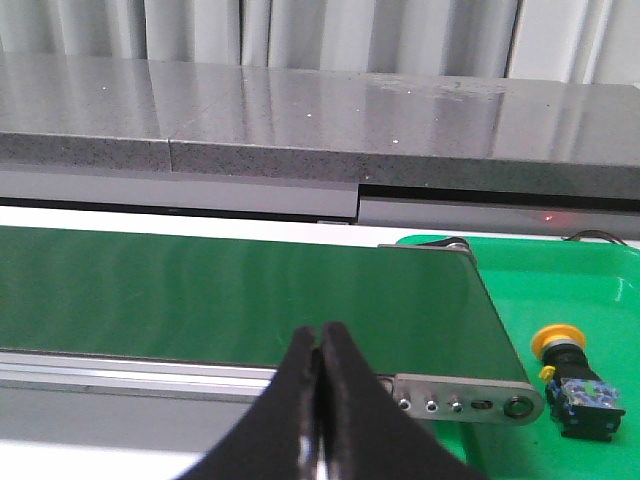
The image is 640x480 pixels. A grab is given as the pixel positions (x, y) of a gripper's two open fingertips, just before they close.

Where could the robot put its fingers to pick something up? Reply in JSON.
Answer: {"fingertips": [[507, 370], [634, 406]]}

